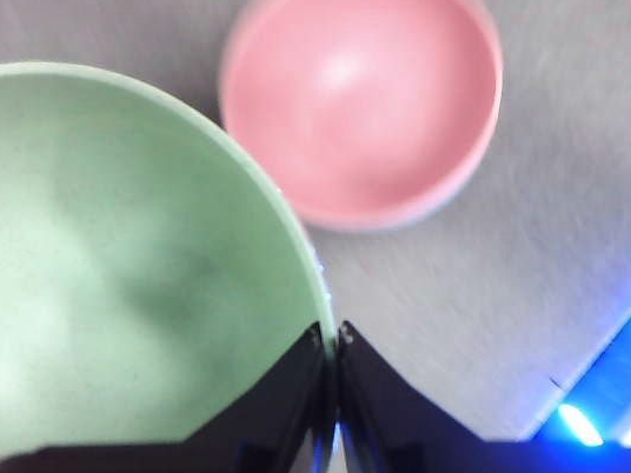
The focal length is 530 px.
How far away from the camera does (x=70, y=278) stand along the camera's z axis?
0.584 feet

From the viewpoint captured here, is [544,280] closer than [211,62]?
Yes

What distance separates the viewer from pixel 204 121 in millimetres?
143

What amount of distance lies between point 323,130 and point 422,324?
0.150 meters

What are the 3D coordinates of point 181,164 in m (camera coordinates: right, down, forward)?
(-0.039, -0.021, 0.159)

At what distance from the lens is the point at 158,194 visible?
168 millimetres

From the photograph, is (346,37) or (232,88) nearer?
(232,88)

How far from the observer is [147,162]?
161mm

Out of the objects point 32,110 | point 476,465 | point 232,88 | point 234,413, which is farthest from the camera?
point 232,88

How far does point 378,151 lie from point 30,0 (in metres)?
0.334

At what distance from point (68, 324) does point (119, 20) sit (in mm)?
342

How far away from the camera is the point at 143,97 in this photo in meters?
0.139

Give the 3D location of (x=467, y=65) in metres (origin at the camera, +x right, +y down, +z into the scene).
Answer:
(0.091, -0.102, 0.317)

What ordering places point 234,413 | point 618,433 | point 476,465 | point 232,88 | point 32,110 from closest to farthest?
point 476,465 < point 234,413 < point 32,110 < point 232,88 < point 618,433

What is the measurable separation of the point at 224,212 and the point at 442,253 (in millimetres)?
232

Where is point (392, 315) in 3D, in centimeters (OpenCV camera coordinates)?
(5.3, 5.5, 36.7)

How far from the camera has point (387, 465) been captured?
7.3 centimetres

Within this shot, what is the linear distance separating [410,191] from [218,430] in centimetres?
26.3

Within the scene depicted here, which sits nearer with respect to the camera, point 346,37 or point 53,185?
point 53,185

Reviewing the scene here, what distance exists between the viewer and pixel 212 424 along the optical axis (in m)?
0.085

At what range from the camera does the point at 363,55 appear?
1.163 feet

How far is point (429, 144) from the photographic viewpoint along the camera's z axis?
34.9 cm

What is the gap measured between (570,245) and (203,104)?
0.285 m
